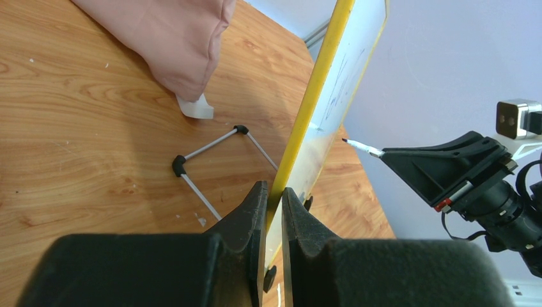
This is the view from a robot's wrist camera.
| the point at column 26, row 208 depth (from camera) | 19.0 cm |
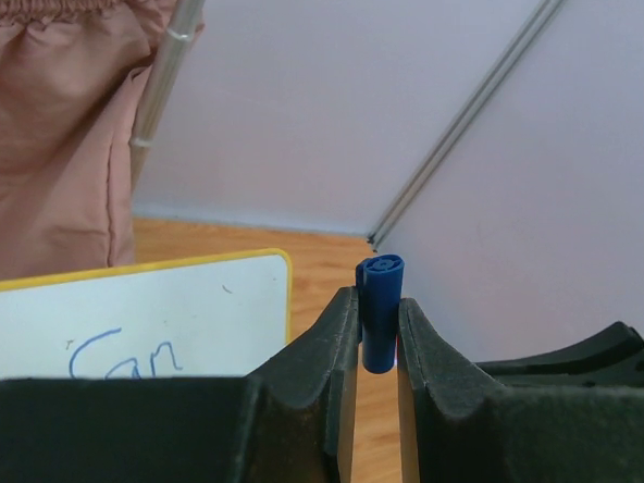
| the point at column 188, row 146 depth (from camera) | 76.6 cm |
